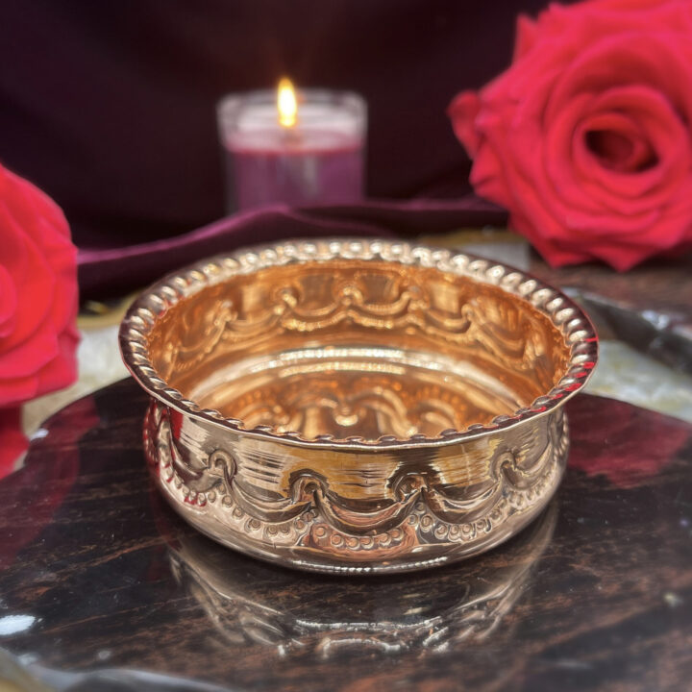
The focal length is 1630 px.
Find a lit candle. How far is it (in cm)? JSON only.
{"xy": [293, 146], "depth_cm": 59.3}
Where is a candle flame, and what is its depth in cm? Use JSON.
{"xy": [286, 103], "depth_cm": 58.2}
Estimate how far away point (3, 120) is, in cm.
61.8
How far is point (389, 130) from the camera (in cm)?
66.1
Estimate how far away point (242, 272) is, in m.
0.462
